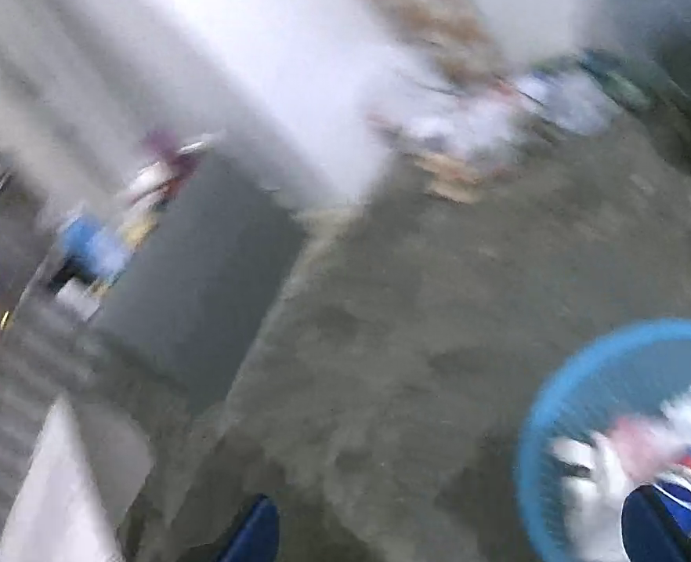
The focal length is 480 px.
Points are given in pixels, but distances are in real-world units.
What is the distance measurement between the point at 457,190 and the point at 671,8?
0.630 meters

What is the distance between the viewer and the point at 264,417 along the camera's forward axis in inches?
40.64

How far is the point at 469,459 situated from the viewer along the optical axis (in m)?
0.637

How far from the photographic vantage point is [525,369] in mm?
667

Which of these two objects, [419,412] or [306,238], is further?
[306,238]

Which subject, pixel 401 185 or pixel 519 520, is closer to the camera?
pixel 519 520

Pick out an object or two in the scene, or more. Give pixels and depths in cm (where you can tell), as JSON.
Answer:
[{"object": "round light-blue plastic mesh basket", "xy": [664, 356]}, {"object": "grey concrete floor", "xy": [414, 403], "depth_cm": 77.2}]

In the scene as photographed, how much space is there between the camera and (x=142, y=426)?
4.908 ft

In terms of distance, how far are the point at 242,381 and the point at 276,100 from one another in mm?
712

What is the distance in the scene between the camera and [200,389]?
45.39 inches

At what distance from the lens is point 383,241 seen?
113.6cm

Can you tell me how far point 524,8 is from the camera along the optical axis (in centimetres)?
109.6

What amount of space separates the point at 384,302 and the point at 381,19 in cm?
92.1

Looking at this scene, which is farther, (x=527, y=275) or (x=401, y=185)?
(x=401, y=185)

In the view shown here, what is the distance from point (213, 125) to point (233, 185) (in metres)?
0.231

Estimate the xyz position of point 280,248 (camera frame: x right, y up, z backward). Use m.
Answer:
(-0.177, 0.092, -1.319)

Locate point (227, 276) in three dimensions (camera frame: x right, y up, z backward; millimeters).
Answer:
(-300, 19, -1209)

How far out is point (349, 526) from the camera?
0.705 meters
